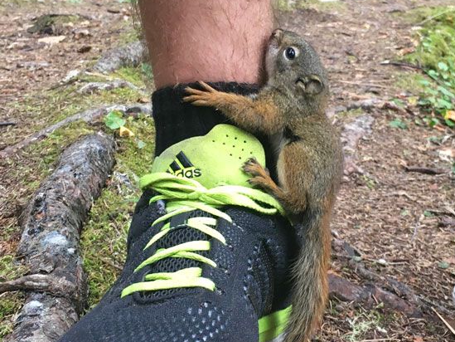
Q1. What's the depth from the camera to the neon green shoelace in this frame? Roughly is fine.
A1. ~512 mm

